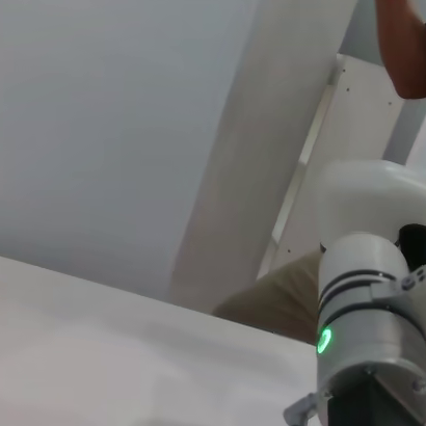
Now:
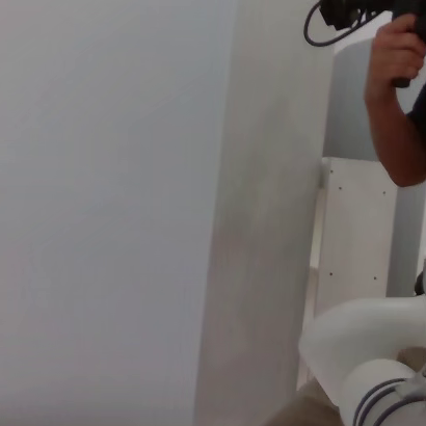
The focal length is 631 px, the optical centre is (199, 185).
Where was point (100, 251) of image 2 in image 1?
[108, 103]
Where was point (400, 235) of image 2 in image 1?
[390, 148]
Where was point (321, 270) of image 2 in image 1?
[309, 167]
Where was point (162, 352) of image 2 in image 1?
[151, 213]
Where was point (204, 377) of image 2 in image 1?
[185, 244]
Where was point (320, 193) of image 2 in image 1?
[327, 91]
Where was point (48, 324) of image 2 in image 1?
[44, 164]
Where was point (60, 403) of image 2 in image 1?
[45, 241]
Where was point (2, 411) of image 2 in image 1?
out of view
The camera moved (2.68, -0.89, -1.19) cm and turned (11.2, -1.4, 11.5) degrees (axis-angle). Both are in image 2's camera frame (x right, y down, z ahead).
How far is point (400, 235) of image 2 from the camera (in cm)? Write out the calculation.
Match in image 1: (390, 148)
Lens distortion: small
With the camera's turn undone = (390, 148) rotated by (-11.2, 1.4, -11.5) degrees = (408, 232)
Shift in x = 408 - 400 = 8 px, too small to triangulate
Estimated depth ≈ 207.9 cm
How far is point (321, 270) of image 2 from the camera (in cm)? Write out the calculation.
Match in image 1: (309, 167)
Lens distortion: small
With the camera's turn undone = (309, 167) rotated by (-11.2, 1.4, -11.5) degrees = (333, 267)
Shift in x = 333 - 321 = 12 px
Pixels from centre = 333 - 199 = 134 px
Depth = (focal length · move right - pixels from centre · move ahead) / shift = (631 · 2.68 - 134 · (-1.19)) / 12 = (1691.08 - (-159.46)) / 12 = 1850.54 / 12 = 154.2 cm
